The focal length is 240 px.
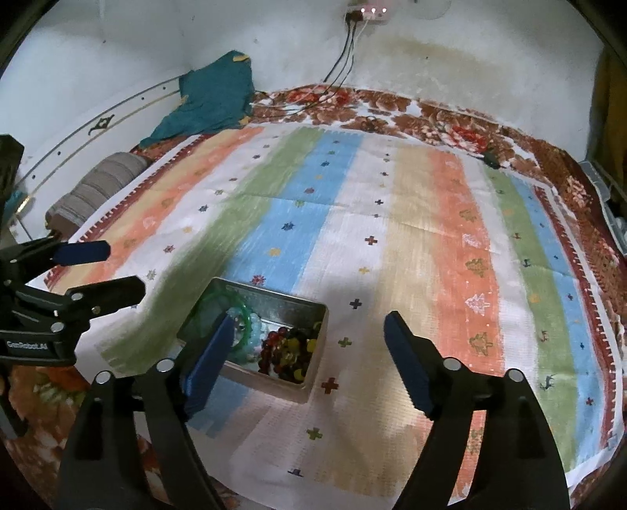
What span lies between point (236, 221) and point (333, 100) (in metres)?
0.749

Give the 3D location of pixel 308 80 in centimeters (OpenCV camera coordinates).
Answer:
(-2.0, -77.4, 86.0)

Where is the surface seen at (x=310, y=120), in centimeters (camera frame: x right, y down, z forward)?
(-0.9, -47.8, 75.3)

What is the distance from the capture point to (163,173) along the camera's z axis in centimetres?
58.8

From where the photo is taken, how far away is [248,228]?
0.408 m

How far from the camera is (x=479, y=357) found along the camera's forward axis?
0.783 ft

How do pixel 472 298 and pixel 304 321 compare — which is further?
pixel 472 298

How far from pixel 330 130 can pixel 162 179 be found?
0.529 metres

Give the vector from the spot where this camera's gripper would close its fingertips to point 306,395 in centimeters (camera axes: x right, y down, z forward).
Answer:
(-0.7, 9.7, 7.5)

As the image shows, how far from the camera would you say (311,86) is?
869mm

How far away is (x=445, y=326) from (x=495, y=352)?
90 millimetres

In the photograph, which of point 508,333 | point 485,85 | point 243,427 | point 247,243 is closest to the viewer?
point 243,427

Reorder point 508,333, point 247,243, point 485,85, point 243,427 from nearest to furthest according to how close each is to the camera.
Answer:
point 243,427, point 508,333, point 247,243, point 485,85

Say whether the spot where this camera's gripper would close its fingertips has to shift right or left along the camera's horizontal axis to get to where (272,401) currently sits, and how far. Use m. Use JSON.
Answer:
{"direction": "left", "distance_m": 0.044}

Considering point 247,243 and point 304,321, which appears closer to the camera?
point 304,321

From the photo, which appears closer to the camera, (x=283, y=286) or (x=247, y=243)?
(x=283, y=286)

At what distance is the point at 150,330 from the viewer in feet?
0.890

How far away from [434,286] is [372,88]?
0.886 metres

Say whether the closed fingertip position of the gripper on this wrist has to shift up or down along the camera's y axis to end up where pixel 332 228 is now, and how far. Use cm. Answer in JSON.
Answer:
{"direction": "up", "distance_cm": 8.3}

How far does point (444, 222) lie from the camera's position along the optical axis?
40.1 cm

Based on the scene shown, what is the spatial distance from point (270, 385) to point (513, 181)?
0.809 metres

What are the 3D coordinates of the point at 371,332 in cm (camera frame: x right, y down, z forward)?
(7.1, 9.2, 27.7)

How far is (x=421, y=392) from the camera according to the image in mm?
70

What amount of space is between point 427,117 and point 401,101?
0.129 metres

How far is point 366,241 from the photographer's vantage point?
37.3 centimetres

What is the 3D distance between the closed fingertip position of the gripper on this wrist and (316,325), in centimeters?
13.6

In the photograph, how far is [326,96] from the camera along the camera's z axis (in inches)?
33.55
